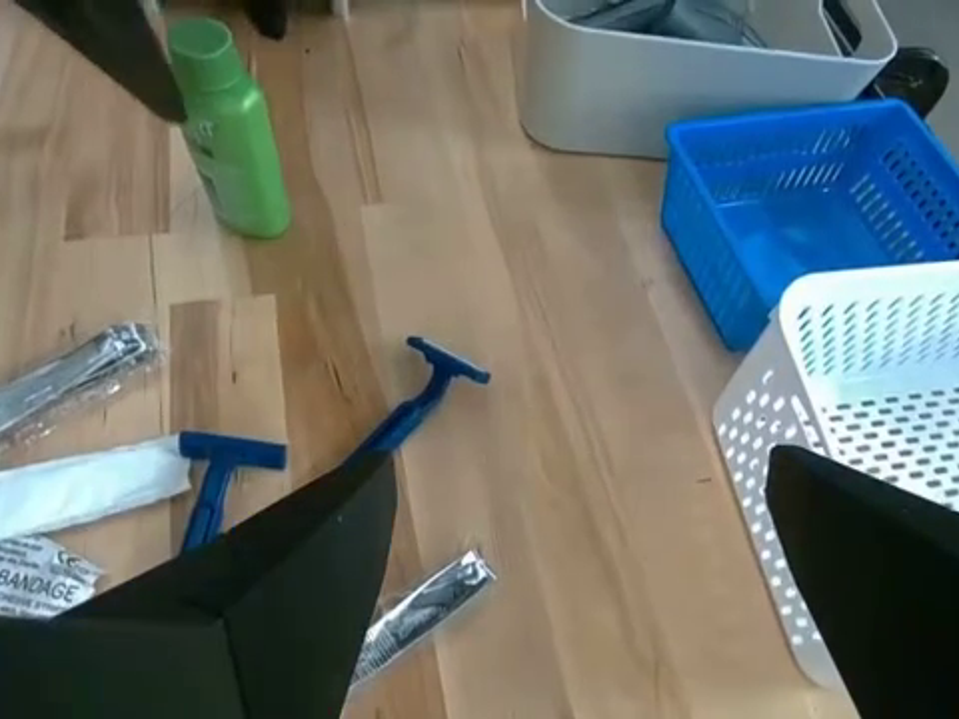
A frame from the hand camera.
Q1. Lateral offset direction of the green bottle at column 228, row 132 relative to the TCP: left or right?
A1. left

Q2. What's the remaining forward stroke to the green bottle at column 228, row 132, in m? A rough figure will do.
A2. about 0.17 m

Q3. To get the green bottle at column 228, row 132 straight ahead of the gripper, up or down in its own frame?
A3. up

